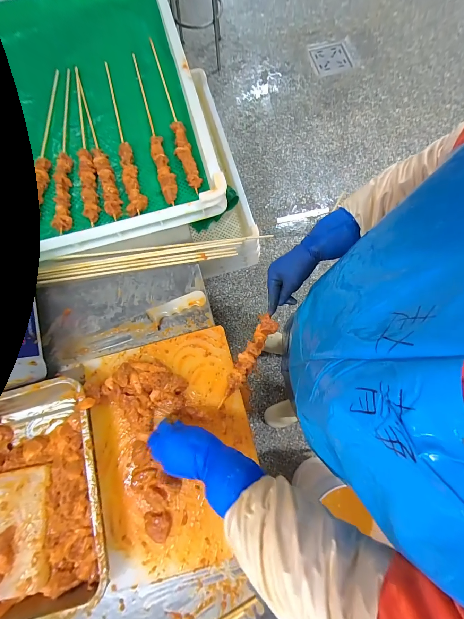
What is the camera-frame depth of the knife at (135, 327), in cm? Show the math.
Edges: (63, 359), (206, 299)
Real span parallel to the image plane: about 31.3 cm
Apparent span = sqrt((206 - 63)^2 + (359 - 299)^2) = 155 px
Focal length: about 270 px
Distance = focal length * real span / apparent span = 270 * 31.3 / 155 = 54.5 cm
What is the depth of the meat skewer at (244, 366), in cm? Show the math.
Edges: (271, 318), (219, 407)
Real span parallel to the image plane: about 18.8 cm
Apparent span = sqrt((271 - 219)^2 + (407 - 318)^2) = 103 px
Distance = focal length * real span / apparent span = 270 * 18.8 / 103 = 49.3 cm
